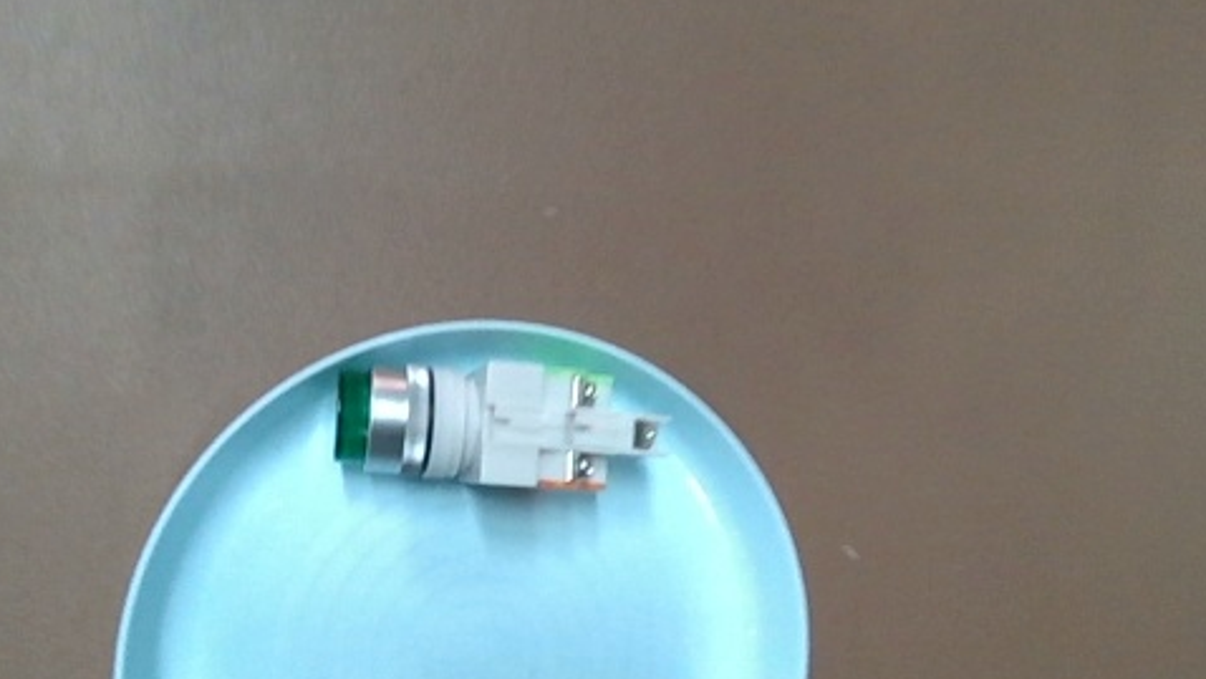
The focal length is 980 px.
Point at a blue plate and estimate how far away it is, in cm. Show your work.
Location: (314, 604)
Edges: (120, 646), (797, 572)
Span in the image = √((797 - 120)² + (646 - 572)²) = 681 px
True span ≈ 18.0 cm
Depth = focal length × true span / span in the image = 980 × 18.0 / 681 = 25.9 cm
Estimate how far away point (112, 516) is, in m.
0.247
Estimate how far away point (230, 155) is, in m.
0.251
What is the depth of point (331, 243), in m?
0.260
